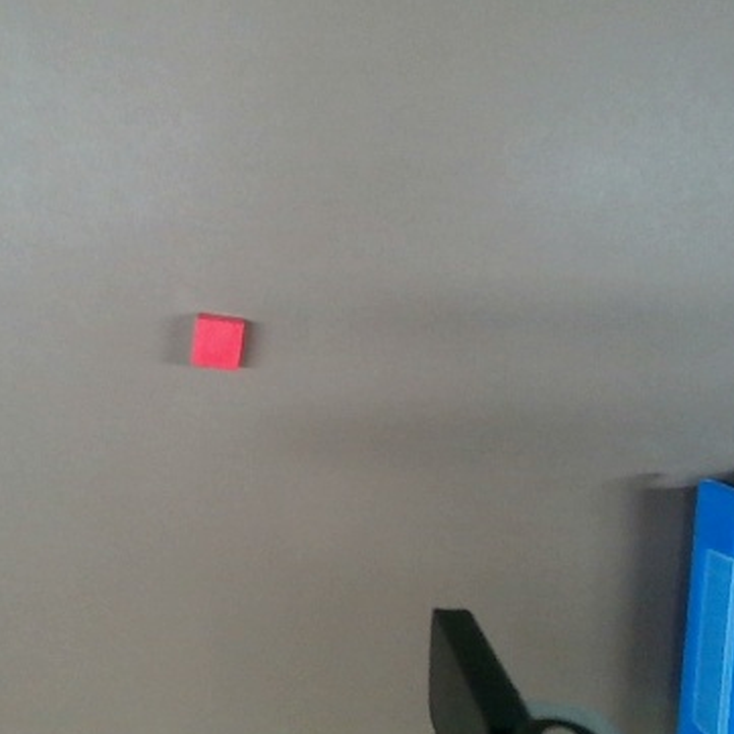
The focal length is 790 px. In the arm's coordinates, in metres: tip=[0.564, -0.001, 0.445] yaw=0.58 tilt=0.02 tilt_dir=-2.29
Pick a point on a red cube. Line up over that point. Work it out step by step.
Red cube: at (220, 342)
Spot straight below the gripper: (249, 392)
Gap right in the picture ≈ -0.019 m
Gap up in the picture ≈ 0.039 m
Picture right, in the arm's axes = (cos(yaw), sin(yaw)) = (cos(0.58), sin(0.58)) = (0.836, 0.548)
Picture up, in the arm's axes = (-sin(yaw), cos(yaw)) = (-0.548, 0.836)
Move = gap right × picture right + gap up × picture up = -0.019 × (0.836, 0.548) + 0.039 × (-0.548, 0.836) = (-0.037, 0.022) m
New position = tip + move = (0.564, -0.001) + (-0.037, 0.022) = (0.527, 0.021) m
Distance to move = √((-0.037)² + 0.022²) = 0.043 m
Already lined up (within 0.02 m)? 0.043 ≥ 0.02, so no
